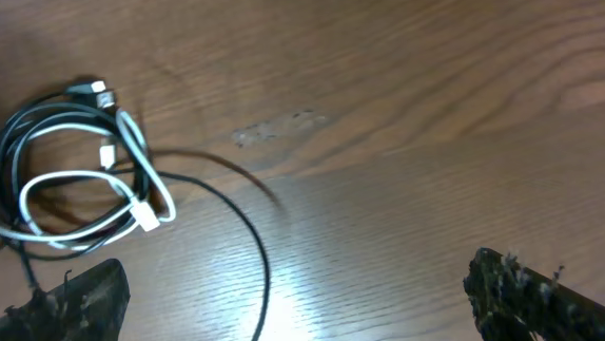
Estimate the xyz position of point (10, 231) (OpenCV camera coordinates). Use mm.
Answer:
(-260, 55, 291)

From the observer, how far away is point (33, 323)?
6.2 centimetres

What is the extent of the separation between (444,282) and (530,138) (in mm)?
142

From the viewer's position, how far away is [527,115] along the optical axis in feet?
0.94

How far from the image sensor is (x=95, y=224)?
289mm

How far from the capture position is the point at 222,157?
0.964ft

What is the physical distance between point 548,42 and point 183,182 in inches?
12.72

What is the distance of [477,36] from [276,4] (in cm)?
16.5

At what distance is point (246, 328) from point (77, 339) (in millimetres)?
258

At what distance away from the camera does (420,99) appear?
0.939 feet

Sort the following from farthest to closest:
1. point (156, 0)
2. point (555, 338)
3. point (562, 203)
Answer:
point (562, 203), point (156, 0), point (555, 338)

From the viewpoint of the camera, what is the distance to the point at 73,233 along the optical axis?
293 mm

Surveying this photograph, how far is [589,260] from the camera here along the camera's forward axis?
0.994 ft

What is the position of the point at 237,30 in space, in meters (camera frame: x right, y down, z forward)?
(-0.054, -0.117, 0.279)

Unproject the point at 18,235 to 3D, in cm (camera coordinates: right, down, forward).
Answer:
(-25.1, 5.8, 29.0)

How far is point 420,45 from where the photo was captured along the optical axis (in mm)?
280

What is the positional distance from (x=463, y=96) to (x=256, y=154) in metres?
0.18

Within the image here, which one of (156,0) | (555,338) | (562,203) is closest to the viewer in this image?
(555,338)

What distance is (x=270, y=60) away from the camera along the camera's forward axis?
283 millimetres

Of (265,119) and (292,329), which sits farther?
(292,329)

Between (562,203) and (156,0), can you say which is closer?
(156,0)

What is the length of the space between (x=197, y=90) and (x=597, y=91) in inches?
12.91

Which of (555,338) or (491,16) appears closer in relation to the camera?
(555,338)
